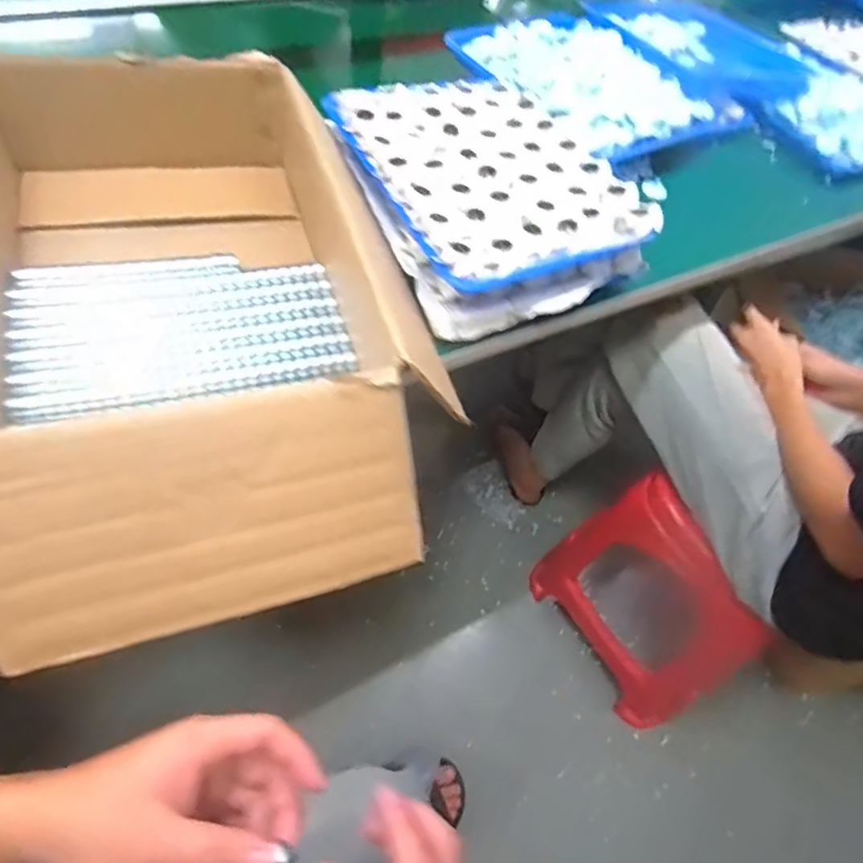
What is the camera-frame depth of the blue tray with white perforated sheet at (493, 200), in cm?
61.7
